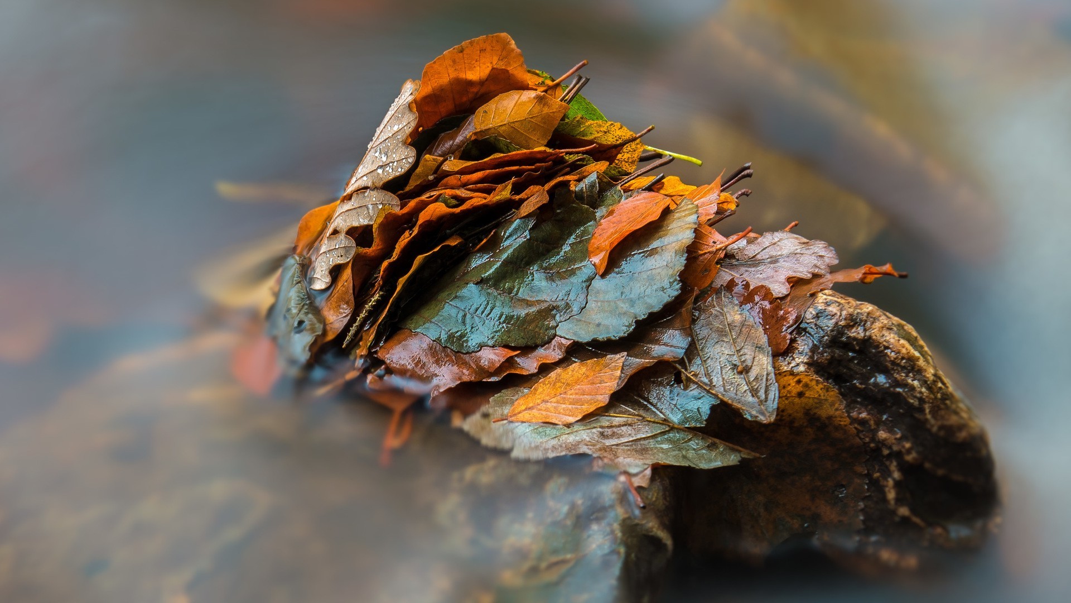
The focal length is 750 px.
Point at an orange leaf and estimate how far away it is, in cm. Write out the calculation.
Pixel: (570, 392)
Edges: (510, 420), (623, 365)
Apparent size = √((623 - 510)² + (420 - 365)²) = 126 px
Actual size ≈ 4.3 cm
Distance from the camera = focal length × actual size / apparent size = 750 × 4.3 / 126 = 25.6 cm
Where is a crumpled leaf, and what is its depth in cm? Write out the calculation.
Pixel: (601, 437)
Edges: (462, 424), (744, 454)
Apparent size = √((744 - 462)² + (454 - 424)²) = 284 px
Actual size ≈ 9.6 cm
Distance from the camera = focal length × actual size / apparent size = 750 × 9.6 / 284 = 25.4 cm
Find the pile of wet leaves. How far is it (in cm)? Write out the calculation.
Pixel: (542, 273)
Edges: (302, 218), (790, 338)
Apparent size = √((790 - 302)² + (338 - 218)²) = 503 px
Actual size ≈ 19.0 cm
Distance from the camera = focal length × actual size / apparent size = 750 × 19.0 / 503 = 28.3 cm
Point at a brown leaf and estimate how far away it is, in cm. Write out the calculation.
Pixel: (438, 360)
Edges: (376, 353), (515, 354)
Apparent size = √((515 - 376)² + (354 - 353)²) = 139 px
Actual size ≈ 5.2 cm
Distance from the camera = focal length × actual size / apparent size = 750 × 5.2 / 139 = 28.1 cm
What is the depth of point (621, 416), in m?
0.255
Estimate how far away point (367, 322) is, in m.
0.297
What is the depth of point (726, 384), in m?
0.252
